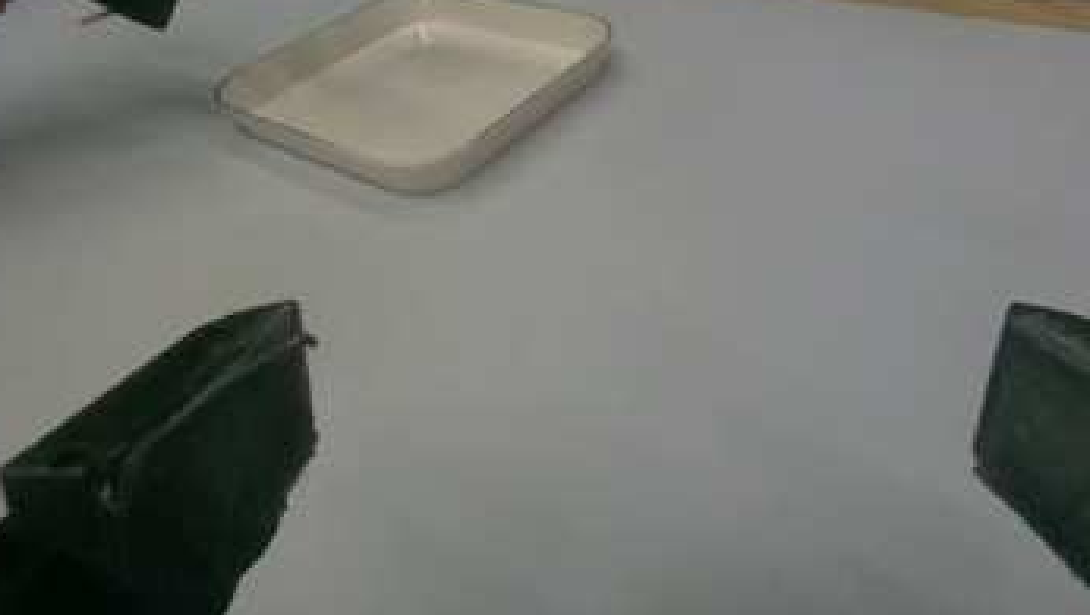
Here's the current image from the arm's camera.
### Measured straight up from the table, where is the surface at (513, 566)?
0.0 in

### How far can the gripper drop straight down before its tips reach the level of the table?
2.9 in

